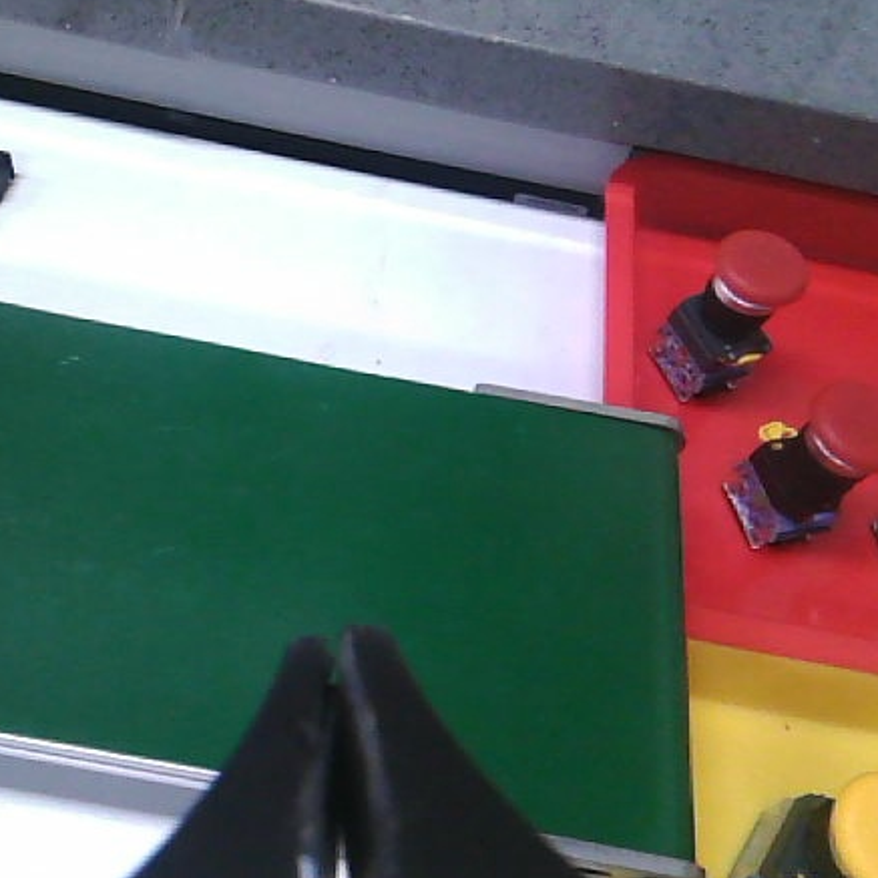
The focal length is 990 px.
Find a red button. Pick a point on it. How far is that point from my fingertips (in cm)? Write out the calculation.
Where the fingertips would meet: at (354, 712), depth ≈ 11.7 cm
Red button: at (762, 268), depth ≈ 39.3 cm
Forward = object depth − fingertip depth = 39.3 − 11.7 = 27.6 cm
Right of the fingertips ≈ 16.8 cm
Down from the fingertips ≈ -10.0 cm
Straight-line distance = √(forward² + right² + down²) = √(27.6² + 16.8² + (-10.0)²) = 33.8 cm
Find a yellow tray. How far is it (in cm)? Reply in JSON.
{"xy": [784, 726], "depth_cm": 37.5}
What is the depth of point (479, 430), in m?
0.350
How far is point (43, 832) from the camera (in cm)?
33.0
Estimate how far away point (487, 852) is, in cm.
7.0
